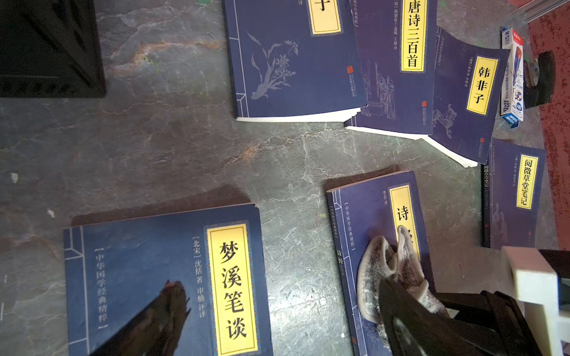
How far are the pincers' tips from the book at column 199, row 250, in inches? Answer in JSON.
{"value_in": 3.5}

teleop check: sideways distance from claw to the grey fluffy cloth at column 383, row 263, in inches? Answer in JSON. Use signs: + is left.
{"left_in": -4.2}

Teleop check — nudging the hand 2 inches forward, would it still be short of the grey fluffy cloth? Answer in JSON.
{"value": true}

